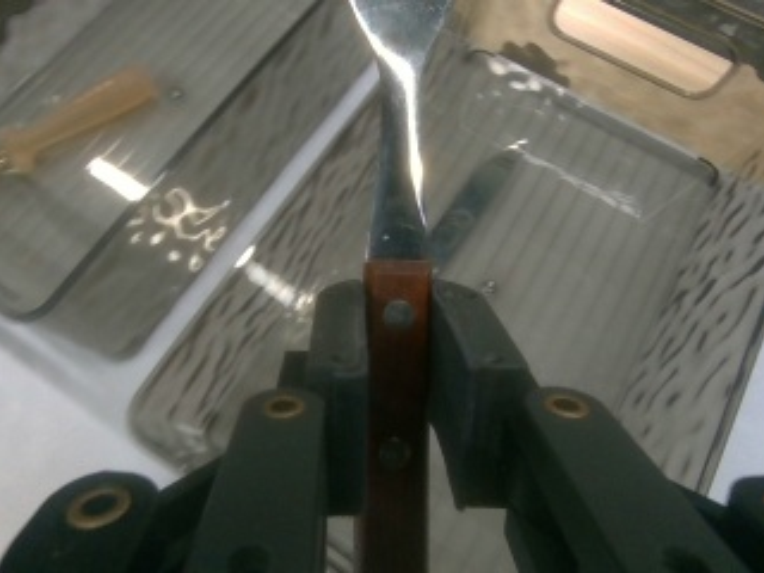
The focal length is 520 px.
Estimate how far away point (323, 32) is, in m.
0.228
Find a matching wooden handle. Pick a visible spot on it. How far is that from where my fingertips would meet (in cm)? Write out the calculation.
Where the fingertips would meet: pixel (391, 316), depth ≈ 11.2 cm
Matching wooden handle: pixel (127, 89), depth ≈ 26.5 cm
Forward = object depth − fingertip depth = 26.5 − 11.2 = 15.3 cm
Right of the fingertips ≈ -12.3 cm
Down from the fingertips ≈ -10.8 cm
Straight-line distance = √(forward² + right² + down²) = √(15.3² + (-12.3)² + (-10.8)²) = 22.4 cm
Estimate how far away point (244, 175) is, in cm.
23.2
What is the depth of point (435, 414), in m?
0.086
